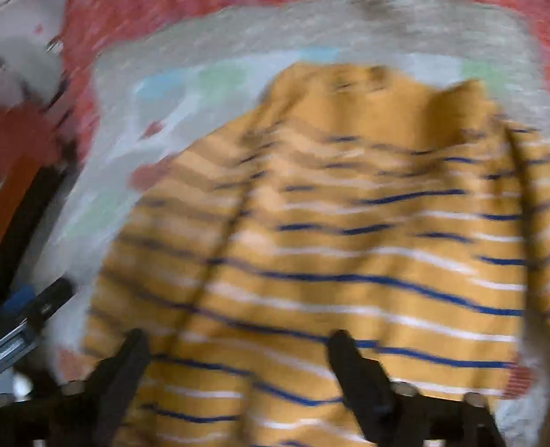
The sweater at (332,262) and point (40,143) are 159.7 centimeters apart.
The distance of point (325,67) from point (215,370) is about 38.6 centimeters.
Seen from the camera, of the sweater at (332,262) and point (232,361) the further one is the sweater at (332,262).
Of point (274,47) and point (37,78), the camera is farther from point (37,78).
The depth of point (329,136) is 27.4 centimeters.
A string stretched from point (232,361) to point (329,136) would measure 22.7 centimeters.
